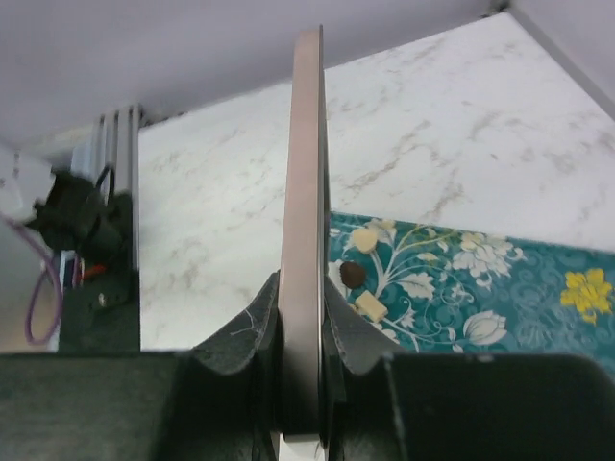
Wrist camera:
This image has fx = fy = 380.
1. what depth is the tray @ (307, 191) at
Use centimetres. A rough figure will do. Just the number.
13
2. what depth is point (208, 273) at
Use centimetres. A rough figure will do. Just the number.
52
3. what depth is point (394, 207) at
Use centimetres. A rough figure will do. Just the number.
51
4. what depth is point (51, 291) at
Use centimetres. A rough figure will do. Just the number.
55
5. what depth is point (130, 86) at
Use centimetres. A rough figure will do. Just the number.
69
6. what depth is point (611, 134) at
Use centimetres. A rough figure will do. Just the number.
50
